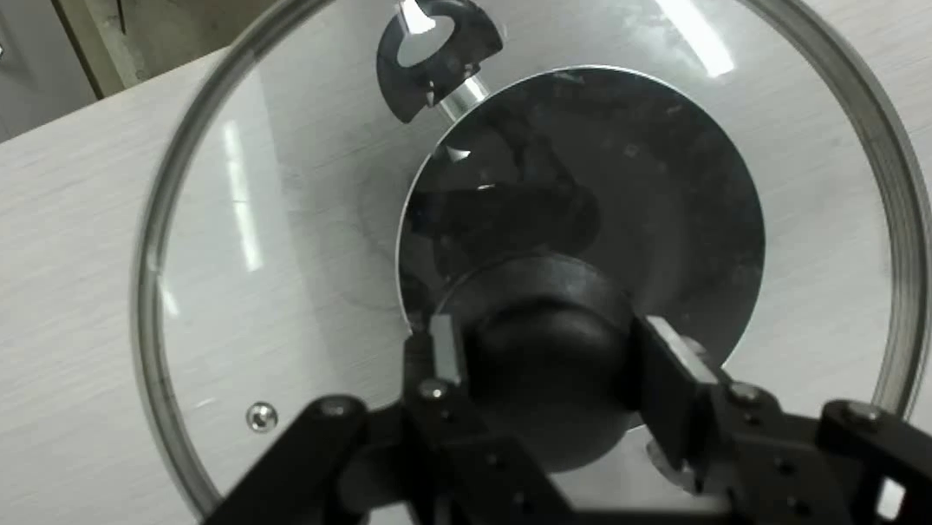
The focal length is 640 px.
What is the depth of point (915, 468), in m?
0.10
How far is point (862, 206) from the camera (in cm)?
51.9
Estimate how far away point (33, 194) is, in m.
0.51
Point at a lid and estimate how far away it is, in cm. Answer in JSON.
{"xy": [794, 205], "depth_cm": 51.7}
